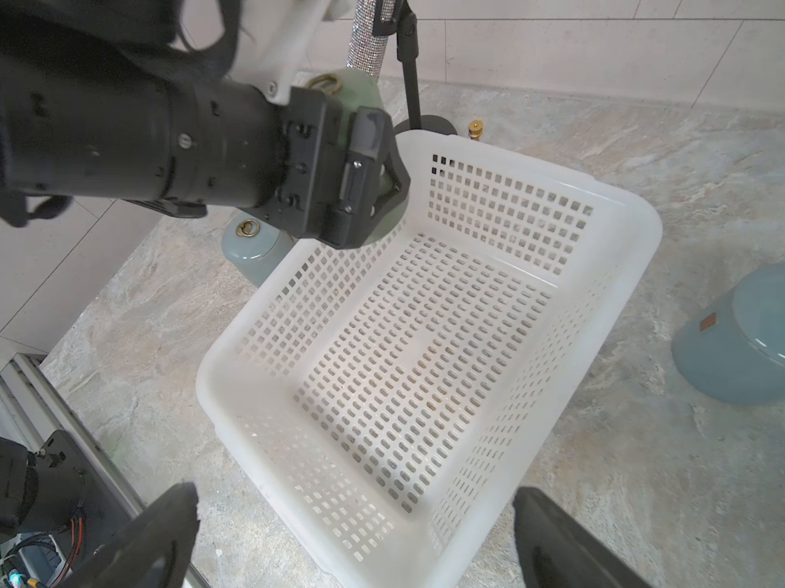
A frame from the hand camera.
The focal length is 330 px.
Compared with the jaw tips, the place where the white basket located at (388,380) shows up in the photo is higher.
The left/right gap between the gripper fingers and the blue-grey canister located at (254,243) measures 4.7 inches to the left.
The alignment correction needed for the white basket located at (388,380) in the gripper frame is 1.4 inches to the right and 5.6 inches down.
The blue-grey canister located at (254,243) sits 15.0 inches from the camera.
